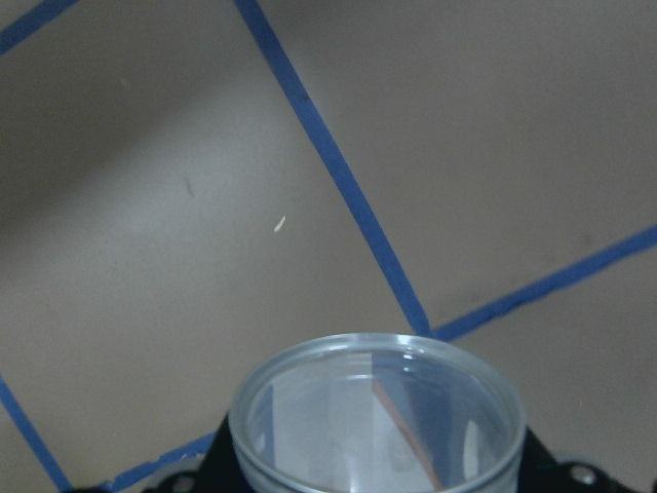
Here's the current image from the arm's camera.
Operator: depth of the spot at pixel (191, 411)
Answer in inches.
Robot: 10.7 inches
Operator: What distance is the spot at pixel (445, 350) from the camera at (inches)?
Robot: 9.4 inches
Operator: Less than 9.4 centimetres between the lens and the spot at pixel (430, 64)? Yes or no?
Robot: no
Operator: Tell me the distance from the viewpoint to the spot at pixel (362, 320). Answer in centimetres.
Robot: 25.5 centimetres
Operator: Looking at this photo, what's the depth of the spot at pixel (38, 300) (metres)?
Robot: 0.268 metres
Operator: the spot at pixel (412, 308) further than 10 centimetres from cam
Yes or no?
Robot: yes
